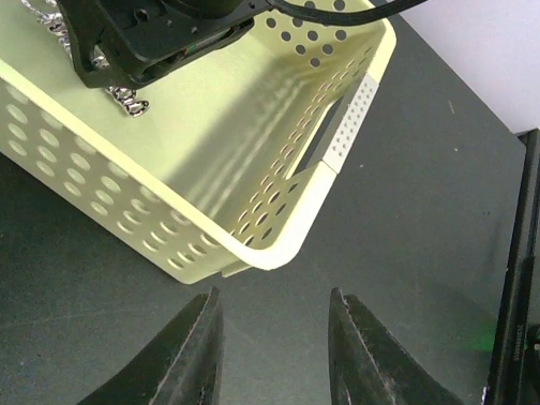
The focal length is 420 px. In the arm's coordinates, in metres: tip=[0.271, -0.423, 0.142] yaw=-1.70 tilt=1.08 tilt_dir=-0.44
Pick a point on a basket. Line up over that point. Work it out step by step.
Basket: at (212, 183)
Where the gripper would land: (136, 371)
Offset right in the picture: about 0.026 m
Offset up in the picture: about 0.106 m
Picture right, in the arm's axes = (cos(yaw), sin(yaw)) = (cos(-1.70), sin(-1.70)) = (-0.129, -0.992)
Picture up, in the arm's axes = (-sin(yaw), cos(yaw)) = (0.992, -0.129)
Move = offset right * picture right + offset up * picture up = 0.026 * (-0.129, -0.992) + 0.106 * (0.992, -0.129) = (0.102, -0.039) m
New position = tip + move = (0.271, -0.423) + (0.102, -0.039) = (0.373, -0.462) m
Distance to move = sqrt(0.102^2 + (-0.039)^2) = 0.109 m
Already lined up (within 0.02 m)? 0.109 >= 0.02, so no
